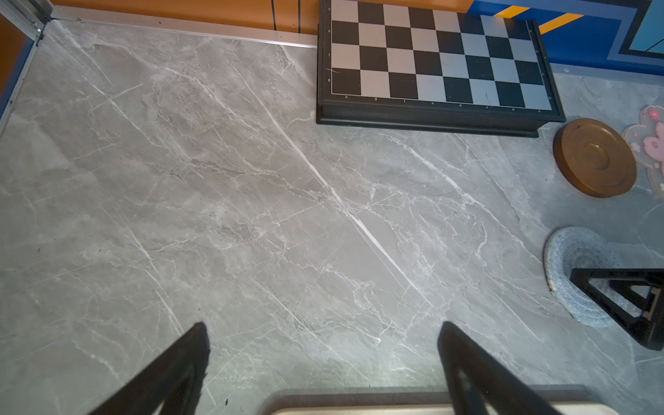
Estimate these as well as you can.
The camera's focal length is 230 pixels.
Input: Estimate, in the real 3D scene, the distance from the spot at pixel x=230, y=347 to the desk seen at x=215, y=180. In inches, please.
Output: 6.6 inches.
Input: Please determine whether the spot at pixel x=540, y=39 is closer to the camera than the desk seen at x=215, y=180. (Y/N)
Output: N.
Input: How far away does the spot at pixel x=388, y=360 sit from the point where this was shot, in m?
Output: 0.242 metres.
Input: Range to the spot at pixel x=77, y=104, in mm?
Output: 283 millimetres.
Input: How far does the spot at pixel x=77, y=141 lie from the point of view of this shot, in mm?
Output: 272 millimetres.
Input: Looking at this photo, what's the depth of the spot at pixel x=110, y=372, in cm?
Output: 21.9 centimetres.
